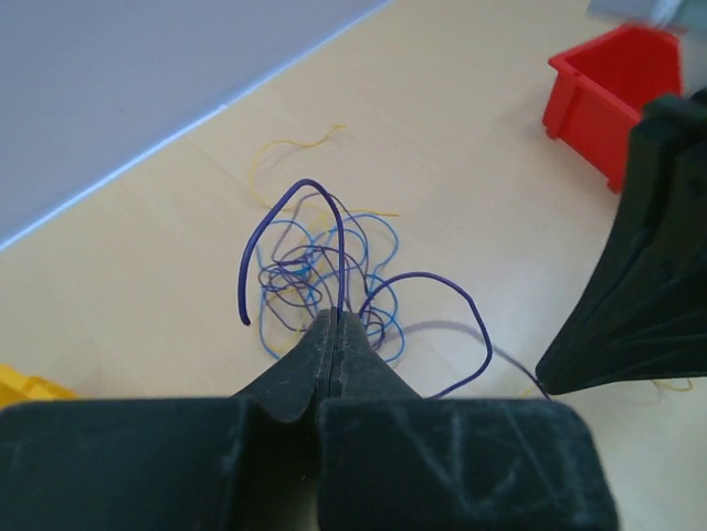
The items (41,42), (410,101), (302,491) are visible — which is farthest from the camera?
(410,101)

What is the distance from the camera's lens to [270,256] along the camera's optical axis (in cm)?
41.8

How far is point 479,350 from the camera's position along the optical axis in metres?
0.356

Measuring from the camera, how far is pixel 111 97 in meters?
0.445

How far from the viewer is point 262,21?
1.690 feet

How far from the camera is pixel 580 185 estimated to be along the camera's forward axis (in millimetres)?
433

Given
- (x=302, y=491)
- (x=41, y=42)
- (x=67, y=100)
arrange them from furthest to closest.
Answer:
(x=67, y=100) > (x=41, y=42) > (x=302, y=491)

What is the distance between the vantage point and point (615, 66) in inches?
17.82

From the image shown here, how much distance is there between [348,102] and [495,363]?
0.350m

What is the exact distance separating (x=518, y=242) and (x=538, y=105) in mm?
196

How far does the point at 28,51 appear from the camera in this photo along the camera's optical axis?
37.3cm

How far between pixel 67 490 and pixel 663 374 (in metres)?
0.215

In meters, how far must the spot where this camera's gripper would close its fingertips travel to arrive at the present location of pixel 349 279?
0.249

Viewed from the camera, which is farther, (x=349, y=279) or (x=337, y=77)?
(x=337, y=77)

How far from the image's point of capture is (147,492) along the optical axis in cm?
3.1

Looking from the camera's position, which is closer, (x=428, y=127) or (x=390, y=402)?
(x=390, y=402)

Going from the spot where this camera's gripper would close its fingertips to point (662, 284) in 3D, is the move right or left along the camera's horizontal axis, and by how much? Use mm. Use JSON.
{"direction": "right", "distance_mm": 116}

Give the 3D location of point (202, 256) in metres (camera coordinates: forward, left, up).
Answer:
(0.424, 0.151, 0.015)

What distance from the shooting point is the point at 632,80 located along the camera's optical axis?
45.8 centimetres

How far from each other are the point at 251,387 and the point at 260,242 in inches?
13.90

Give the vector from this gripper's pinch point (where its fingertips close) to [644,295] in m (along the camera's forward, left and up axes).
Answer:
(0.011, -0.114, 0.007)

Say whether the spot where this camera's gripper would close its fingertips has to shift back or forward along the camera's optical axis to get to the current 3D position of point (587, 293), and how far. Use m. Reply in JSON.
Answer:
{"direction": "forward", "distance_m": 0.036}

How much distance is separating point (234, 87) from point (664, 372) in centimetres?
53.5

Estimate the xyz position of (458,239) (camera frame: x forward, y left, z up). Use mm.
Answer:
(411, -97, 31)

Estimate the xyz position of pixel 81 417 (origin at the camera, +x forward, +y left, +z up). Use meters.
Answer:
(0.034, 0.022, -0.012)

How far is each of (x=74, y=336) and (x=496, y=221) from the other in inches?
16.04
